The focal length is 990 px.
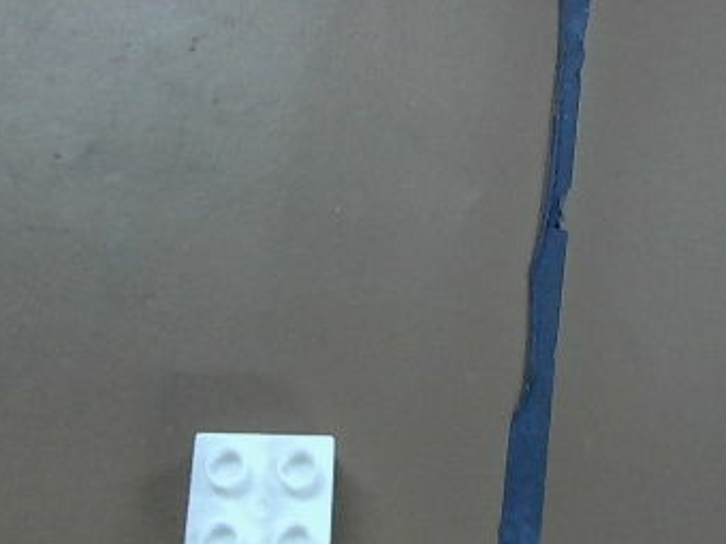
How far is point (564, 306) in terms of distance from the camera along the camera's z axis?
0.837 feet

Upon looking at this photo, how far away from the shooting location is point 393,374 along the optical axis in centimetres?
25.0

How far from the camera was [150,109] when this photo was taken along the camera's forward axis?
0.269 metres

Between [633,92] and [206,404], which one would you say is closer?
[206,404]

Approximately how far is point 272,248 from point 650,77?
0.116 metres

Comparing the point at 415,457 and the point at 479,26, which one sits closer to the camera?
the point at 415,457

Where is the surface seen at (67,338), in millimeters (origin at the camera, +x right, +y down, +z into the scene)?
(-74, 16, 253)

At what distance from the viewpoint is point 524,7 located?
277 mm

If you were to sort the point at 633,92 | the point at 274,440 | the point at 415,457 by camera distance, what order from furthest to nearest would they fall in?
1. the point at 633,92
2. the point at 415,457
3. the point at 274,440

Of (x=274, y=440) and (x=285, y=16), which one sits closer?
(x=274, y=440)

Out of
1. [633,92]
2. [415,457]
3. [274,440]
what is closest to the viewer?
[274,440]

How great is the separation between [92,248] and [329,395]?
0.072 metres

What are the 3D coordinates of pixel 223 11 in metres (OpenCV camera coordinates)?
(-0.039, -0.073, 0.277)

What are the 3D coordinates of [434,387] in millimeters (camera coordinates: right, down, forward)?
(18, 29, 250)

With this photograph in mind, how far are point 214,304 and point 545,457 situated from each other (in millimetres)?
92

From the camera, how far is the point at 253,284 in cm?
25.6

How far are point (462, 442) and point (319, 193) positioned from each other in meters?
0.075

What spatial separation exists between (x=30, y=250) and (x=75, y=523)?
0.228 feet

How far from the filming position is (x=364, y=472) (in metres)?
0.244

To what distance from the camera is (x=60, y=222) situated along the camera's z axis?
0.261 m

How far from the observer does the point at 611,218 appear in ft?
0.857

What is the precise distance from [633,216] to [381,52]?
0.272 feet

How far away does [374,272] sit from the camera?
0.257 m
